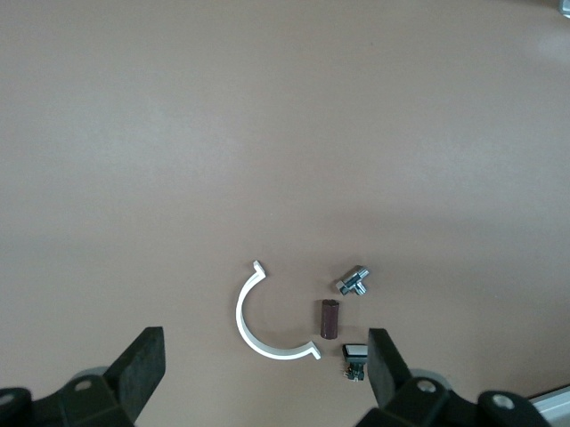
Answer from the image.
1. Estimate the camera's range to the spot at pixel (451, 347).
From the viewpoint of this photo, the spot at pixel (451, 347) is 0.621 m away.
2. How far does the camera sit from the spot at pixel (103, 363)?
Relative to the camera, the spot at pixel (103, 363) sits at a depth of 0.595 m.
3. Less than 1 m from the camera: is that where the spot at pixel (337, 356) is?
Yes
